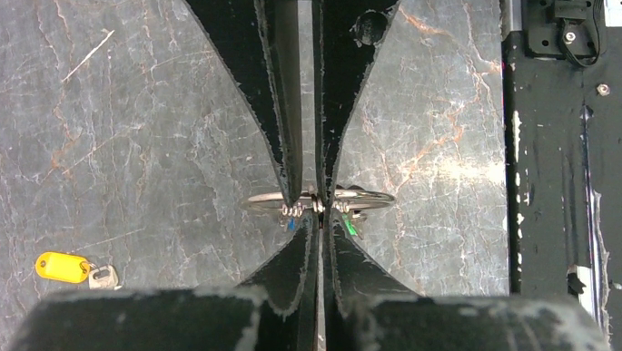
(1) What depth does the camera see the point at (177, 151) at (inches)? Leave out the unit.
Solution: 14.0
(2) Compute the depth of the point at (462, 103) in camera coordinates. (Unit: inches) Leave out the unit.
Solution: 13.5
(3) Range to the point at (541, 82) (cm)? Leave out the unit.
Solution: 34.0
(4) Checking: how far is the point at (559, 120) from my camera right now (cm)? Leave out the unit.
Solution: 33.3
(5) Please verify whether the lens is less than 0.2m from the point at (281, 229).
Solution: No.
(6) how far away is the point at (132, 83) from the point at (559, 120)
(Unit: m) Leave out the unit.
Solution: 0.389
